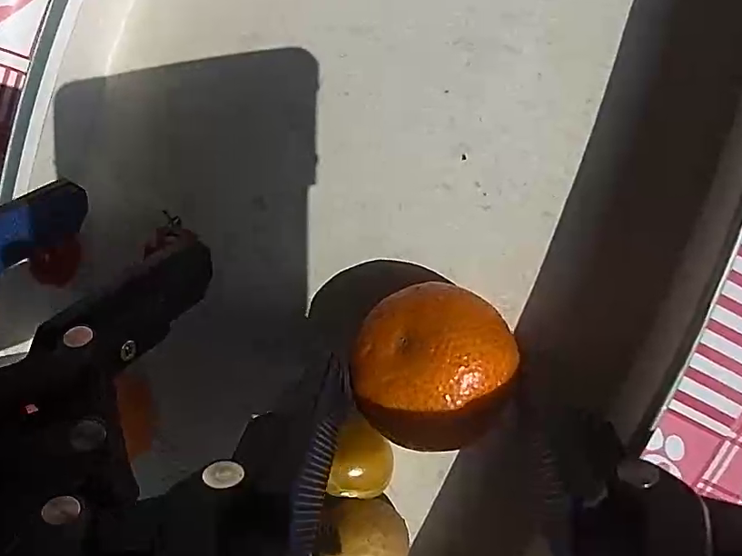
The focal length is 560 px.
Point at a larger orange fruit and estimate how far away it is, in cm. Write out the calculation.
Position in the image: (433, 355)
Endpoints: (394, 440), (468, 292)
Apparent size = sqrt((468 - 394)^2 + (440 - 292)^2) = 165 px
Physical size: about 3.5 cm
Distance = focal length * physical size / apparent size = 560 * 3.5 / 165 = 11.9 cm
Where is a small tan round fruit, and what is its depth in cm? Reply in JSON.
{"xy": [362, 544], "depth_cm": 12.8}
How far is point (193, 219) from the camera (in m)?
0.170
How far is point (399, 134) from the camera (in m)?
0.147
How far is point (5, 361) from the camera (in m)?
0.181
